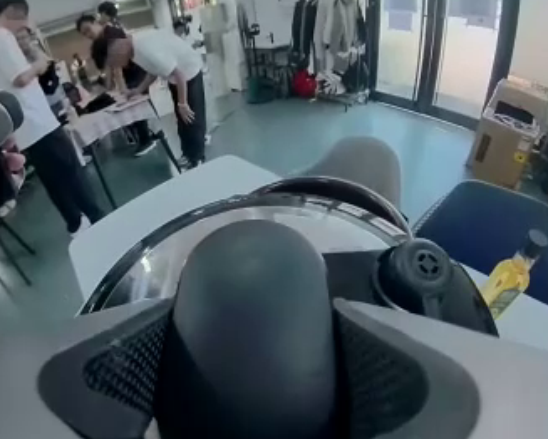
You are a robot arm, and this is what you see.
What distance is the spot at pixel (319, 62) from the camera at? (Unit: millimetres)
Approximately 3415 mm.
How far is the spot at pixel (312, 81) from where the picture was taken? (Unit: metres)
3.740 m or so.
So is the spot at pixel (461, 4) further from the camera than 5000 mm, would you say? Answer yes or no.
no
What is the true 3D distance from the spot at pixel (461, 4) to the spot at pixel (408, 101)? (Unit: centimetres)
About 151.1 cm apart.
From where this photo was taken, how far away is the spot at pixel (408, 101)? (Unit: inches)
127.4 in.
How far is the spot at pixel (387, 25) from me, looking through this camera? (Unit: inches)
Maybe 109.0 in.
